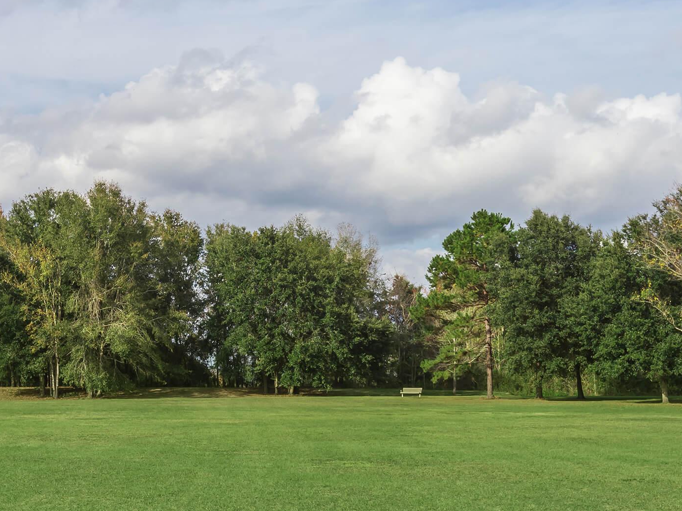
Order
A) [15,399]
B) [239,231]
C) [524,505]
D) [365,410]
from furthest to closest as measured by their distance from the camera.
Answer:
[239,231], [15,399], [365,410], [524,505]

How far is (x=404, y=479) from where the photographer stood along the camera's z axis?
13.6 m

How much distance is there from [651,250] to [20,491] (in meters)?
40.5

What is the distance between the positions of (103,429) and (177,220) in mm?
46927

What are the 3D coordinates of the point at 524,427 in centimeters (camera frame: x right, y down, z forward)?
(561, 527, 2625)

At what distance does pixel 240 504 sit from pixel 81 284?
4731 centimetres

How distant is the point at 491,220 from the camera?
2411 inches

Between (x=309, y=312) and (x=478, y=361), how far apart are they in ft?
39.9

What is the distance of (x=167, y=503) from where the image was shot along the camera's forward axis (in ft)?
36.6

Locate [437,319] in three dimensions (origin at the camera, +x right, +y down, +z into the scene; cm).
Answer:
(723, 488, 6513)

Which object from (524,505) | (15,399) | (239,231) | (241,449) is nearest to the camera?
(524,505)

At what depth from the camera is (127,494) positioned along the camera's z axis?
39.3ft

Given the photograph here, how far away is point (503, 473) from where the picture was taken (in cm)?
1443

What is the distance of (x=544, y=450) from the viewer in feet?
61.1

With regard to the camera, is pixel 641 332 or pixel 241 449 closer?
pixel 241 449

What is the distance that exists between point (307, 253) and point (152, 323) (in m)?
13.2

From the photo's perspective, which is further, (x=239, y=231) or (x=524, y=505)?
(x=239, y=231)

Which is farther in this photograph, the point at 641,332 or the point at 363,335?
the point at 363,335

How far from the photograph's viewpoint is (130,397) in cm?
5615

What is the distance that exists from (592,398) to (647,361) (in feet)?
41.5

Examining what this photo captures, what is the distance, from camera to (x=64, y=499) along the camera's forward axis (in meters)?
11.6

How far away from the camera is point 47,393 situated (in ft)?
198

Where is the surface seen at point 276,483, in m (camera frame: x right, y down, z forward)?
(-0.99, 3.48, 13.07)
